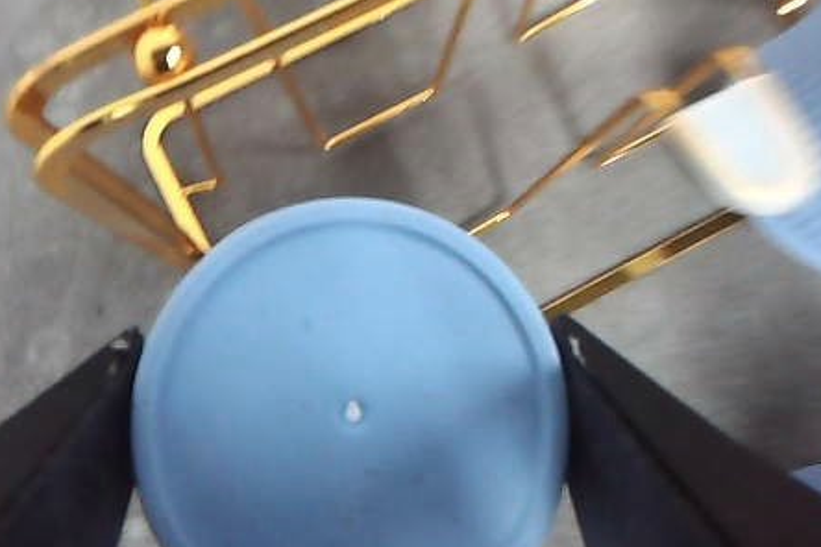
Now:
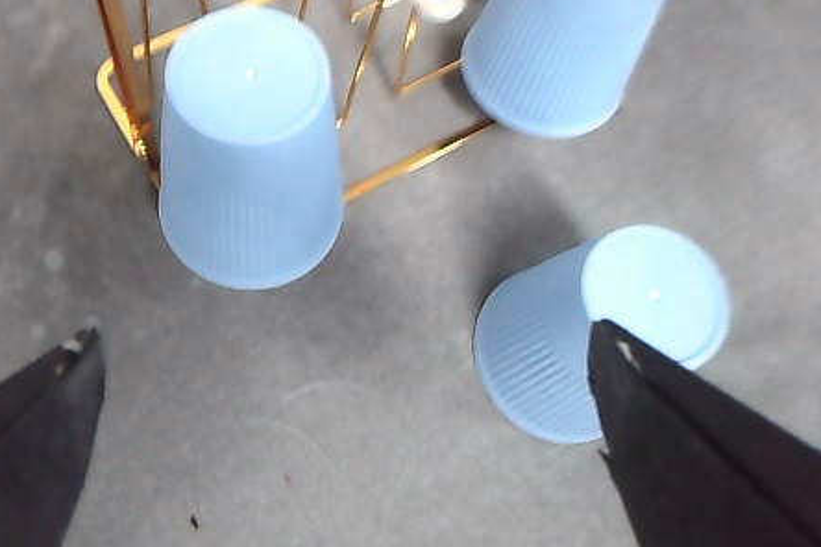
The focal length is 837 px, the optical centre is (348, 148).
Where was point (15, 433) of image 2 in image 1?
on the gripper
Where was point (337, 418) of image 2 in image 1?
out of view
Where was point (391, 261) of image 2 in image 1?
hidden
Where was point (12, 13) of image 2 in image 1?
[25, 37]
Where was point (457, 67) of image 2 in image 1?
hidden
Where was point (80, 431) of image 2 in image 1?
on the gripper
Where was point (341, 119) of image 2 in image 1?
[504, 204]
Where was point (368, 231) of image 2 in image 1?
hidden
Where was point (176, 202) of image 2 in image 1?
hidden
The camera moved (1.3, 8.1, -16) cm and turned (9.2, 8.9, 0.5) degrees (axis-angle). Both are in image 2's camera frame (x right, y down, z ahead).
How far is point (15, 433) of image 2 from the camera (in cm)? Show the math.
Same point in image 1: it moves with the camera, so can't triangulate
Depth ≈ 9.5 cm
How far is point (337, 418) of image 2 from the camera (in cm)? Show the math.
Same point in image 1: out of view, so can't triangulate
Depth ≈ 38.5 cm
